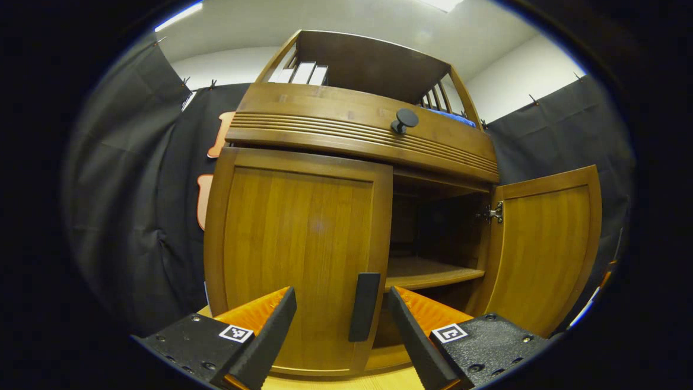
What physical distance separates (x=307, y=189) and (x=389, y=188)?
12.5 centimetres

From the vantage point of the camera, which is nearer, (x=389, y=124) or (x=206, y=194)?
(x=389, y=124)

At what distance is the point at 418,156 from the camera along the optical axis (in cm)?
29.8

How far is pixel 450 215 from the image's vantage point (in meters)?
0.484

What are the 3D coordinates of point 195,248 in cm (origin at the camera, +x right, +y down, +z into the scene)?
(-73.0, 29.2, 67.2)

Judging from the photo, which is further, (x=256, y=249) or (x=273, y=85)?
(x=273, y=85)

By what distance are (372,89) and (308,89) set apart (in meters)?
0.581

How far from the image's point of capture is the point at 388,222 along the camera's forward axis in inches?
11.10

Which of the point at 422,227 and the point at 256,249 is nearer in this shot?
the point at 256,249

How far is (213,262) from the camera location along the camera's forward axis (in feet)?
0.681

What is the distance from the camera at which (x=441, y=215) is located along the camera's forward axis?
1.713 ft

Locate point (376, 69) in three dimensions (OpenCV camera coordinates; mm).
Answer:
(124, -583, 611)

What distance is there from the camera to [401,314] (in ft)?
0.349

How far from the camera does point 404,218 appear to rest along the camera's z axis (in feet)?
2.066

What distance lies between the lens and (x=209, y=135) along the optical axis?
2.411 ft

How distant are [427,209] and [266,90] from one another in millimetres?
595

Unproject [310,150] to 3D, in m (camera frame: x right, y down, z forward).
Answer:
(-0.054, -0.076, 0.275)

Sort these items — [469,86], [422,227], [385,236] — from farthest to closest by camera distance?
[469,86] → [422,227] → [385,236]

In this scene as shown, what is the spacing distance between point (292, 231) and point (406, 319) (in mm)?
194

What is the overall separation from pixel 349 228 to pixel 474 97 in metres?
2.432

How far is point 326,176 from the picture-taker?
0.884 feet

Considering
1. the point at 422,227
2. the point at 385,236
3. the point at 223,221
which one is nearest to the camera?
the point at 223,221

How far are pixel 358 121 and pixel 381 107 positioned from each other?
0.067m
